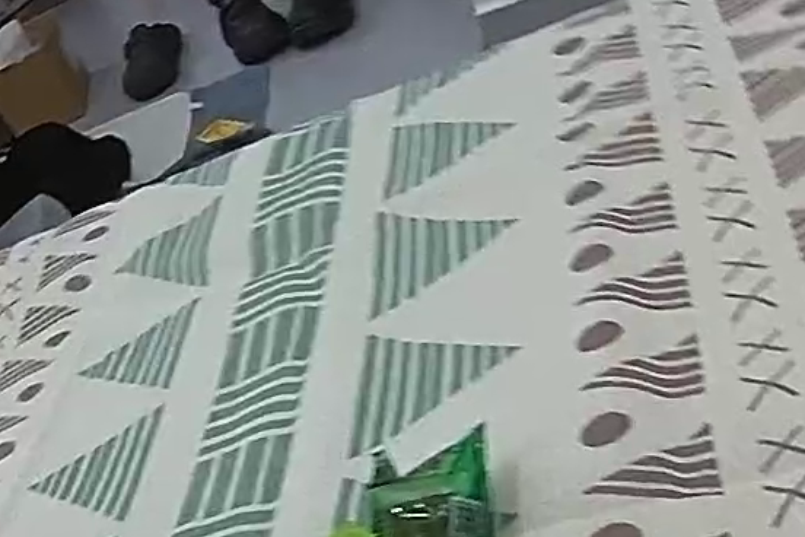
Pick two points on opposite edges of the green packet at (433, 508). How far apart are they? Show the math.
Physical size: about 4.2 cm
Endpoints: (366, 519), (493, 500)
Size in pixels = sqrt((493 - 366)^2 + (519 - 500)^2) = 128 px
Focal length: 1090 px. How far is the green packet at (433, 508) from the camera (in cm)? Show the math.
Depth = focal length * physical size / size in pixels = 1090 * 4.2 / 128 = 35.8 cm
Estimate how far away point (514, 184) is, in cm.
49.1
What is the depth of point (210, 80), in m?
2.001
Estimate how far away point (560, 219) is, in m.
0.455
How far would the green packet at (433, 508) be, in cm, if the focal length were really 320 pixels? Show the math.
Depth = focal length * physical size / size in pixels = 320 * 4.2 / 128 = 10.5 cm
